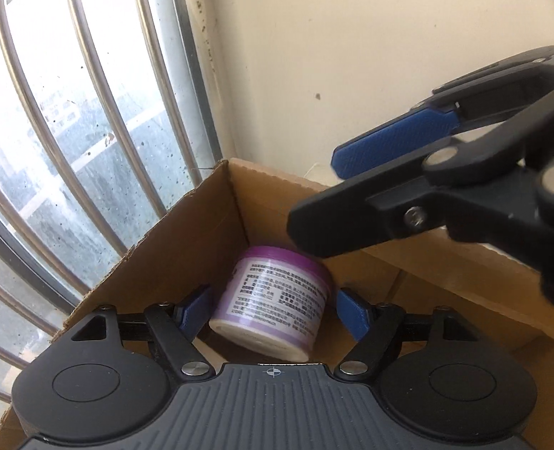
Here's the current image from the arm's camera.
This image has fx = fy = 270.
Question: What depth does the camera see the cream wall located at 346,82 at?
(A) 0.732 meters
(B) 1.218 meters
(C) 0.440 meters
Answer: C

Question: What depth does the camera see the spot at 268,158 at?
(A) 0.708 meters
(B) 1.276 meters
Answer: A

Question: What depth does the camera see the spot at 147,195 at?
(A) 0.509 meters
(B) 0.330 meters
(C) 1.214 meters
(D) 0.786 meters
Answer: A

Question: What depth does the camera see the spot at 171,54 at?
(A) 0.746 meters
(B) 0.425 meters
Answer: B

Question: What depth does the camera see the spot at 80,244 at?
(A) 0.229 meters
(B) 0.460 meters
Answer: B

